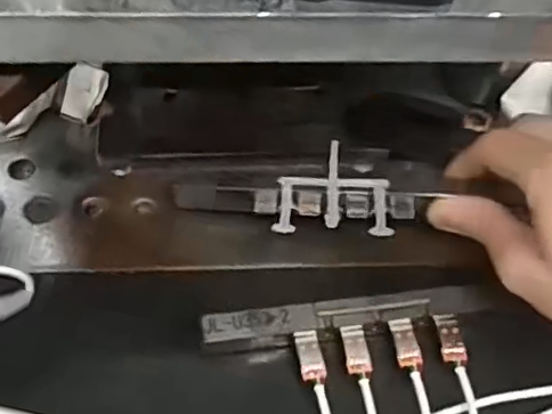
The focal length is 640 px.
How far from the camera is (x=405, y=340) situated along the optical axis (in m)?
0.337

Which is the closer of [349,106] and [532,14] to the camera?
[532,14]

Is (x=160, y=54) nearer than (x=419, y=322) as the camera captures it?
Yes

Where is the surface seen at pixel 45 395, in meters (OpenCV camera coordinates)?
(-0.122, 0.100, 0.340)

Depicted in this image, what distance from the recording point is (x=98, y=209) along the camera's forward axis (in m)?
0.376

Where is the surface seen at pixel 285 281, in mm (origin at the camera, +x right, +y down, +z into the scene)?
(5, 45, 401)

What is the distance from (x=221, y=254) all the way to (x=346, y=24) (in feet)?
0.647

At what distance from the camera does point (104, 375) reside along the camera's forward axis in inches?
14.01

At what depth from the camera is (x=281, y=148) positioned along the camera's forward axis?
0.402m

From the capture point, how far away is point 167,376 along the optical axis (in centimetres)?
36.8

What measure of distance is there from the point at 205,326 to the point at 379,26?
17.1 cm

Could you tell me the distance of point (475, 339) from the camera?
1.363 ft

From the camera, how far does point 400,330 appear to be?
13.38 inches

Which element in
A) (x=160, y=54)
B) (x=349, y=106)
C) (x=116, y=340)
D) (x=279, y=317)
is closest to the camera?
(x=160, y=54)

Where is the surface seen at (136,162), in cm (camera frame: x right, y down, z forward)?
(-8.6, -2.7, 39.1)

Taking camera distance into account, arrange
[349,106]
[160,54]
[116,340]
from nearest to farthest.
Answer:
[160,54], [116,340], [349,106]

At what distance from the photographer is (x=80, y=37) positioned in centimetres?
21.7

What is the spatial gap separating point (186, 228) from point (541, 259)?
190 mm

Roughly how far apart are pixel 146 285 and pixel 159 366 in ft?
0.150

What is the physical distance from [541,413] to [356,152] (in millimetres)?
174

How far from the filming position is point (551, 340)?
1.368 ft

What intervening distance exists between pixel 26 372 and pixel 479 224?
9.63 inches

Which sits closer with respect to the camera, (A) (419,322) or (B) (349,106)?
(A) (419,322)
